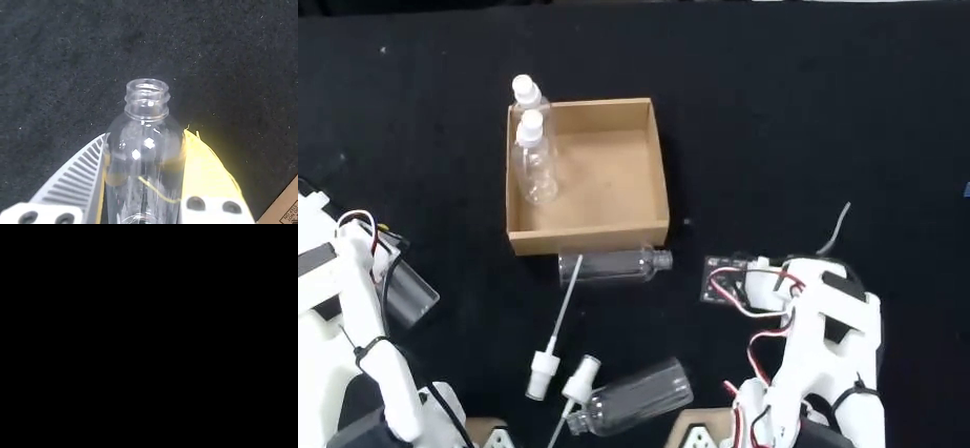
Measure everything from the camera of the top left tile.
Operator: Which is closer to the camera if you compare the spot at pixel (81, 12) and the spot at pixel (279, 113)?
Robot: The spot at pixel (81, 12).
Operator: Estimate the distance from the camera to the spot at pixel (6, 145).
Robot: About 15.1 cm.
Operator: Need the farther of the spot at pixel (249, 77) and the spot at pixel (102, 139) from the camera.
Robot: The spot at pixel (249, 77).
